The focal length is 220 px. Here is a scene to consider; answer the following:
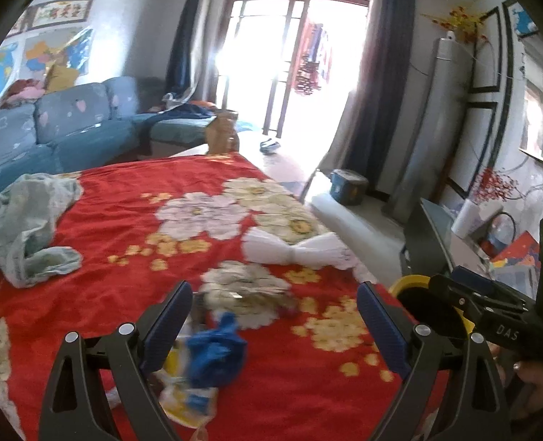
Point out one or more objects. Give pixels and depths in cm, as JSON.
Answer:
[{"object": "crumpled blue wad", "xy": [219, 347], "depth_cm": 15.9}, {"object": "red floral cloth", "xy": [294, 401], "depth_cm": 15.3}, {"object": "yellow-and-white wrapper", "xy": [185, 394], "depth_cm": 12.5}]

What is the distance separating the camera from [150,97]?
223.1cm

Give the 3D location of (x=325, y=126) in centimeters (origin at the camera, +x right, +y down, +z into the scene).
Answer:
(66.5, -117.6, 252.4)

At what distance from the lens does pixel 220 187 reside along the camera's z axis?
478mm

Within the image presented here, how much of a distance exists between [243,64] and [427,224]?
2.57m

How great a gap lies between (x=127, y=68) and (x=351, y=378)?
3.45 meters

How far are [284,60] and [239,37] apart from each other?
701 millimetres

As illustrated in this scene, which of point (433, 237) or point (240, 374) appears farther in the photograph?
point (433, 237)

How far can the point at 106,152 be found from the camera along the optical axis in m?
1.36

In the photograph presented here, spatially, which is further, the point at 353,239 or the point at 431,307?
the point at 353,239

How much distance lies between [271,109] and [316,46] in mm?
1087

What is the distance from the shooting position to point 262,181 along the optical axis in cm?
53.6

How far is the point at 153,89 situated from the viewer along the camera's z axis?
87.63 inches

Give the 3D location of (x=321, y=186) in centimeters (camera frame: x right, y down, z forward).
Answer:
(48.6, -33.5, 210.9)

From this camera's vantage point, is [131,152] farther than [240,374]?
Yes

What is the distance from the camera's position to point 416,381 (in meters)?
0.04

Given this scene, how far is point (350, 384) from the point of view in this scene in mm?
169

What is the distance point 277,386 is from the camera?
0.542 ft
